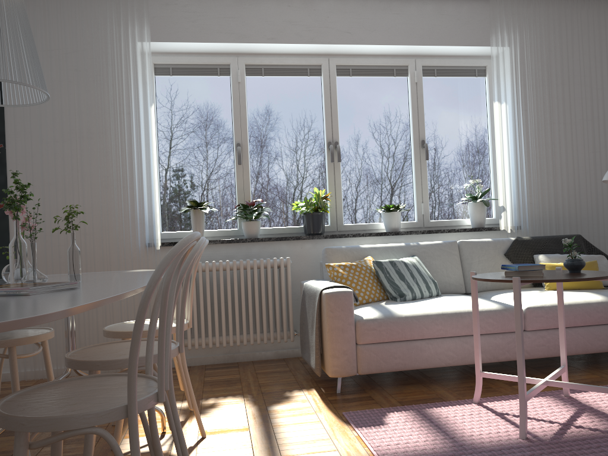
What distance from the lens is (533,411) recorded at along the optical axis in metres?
2.54

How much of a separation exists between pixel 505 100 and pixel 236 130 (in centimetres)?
223

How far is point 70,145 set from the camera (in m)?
3.80

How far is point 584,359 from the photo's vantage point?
3.56 meters

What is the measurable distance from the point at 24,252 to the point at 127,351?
0.51 metres

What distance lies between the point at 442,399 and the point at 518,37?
313 centimetres

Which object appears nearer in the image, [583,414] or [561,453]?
[561,453]

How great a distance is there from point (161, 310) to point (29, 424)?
371 millimetres

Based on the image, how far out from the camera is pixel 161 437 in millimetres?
2461

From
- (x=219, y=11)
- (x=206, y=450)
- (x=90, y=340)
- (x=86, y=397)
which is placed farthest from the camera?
(x=219, y=11)

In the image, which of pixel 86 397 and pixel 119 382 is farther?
pixel 119 382

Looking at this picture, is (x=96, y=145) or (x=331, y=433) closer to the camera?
(x=331, y=433)

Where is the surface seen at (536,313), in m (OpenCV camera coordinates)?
(1.40, 0.46, 3.18)

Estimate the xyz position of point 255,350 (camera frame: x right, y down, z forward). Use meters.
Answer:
(-0.38, 0.87, 4.04)

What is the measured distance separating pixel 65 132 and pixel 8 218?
745mm

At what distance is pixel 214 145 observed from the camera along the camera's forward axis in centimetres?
427

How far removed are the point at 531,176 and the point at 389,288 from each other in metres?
1.78

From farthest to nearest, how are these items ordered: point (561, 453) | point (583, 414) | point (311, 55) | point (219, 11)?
point (311, 55), point (219, 11), point (583, 414), point (561, 453)

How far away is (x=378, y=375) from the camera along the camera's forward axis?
3.40m

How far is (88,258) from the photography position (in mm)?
3776

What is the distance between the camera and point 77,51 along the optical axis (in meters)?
3.79

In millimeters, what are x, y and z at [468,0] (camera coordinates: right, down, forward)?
(1366, -1966, 4380)

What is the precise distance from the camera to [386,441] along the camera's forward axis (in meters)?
2.26
